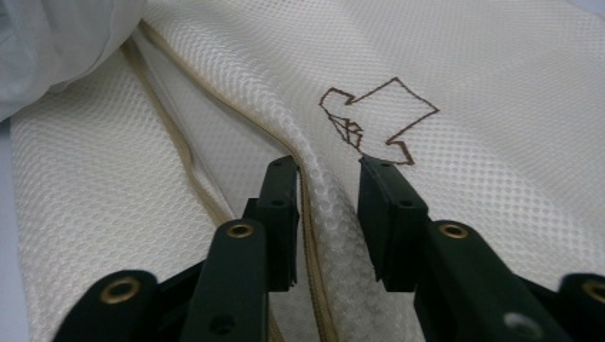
sensor-to-surface at (117, 190) distance ... 4.6 in
depth of the surface at (338, 26) ... 8.4 in
the surface at (364, 36) rearward offset from the surface at (358, 154) ... 2.4 in
measured depth of the surface at (52, 56) ... 5.2 in
